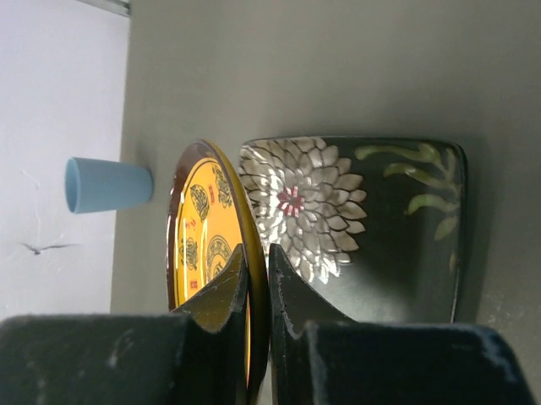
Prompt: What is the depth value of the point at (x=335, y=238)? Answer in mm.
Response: 255 mm.

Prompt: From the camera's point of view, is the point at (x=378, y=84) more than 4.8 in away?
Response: Yes.

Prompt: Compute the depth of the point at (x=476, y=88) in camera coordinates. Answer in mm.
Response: 189 mm.

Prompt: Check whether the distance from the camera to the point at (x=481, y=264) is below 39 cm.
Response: Yes.

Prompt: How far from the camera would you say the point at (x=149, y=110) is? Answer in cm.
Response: 49.7 cm.

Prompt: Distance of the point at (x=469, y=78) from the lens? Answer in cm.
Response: 19.1 cm.

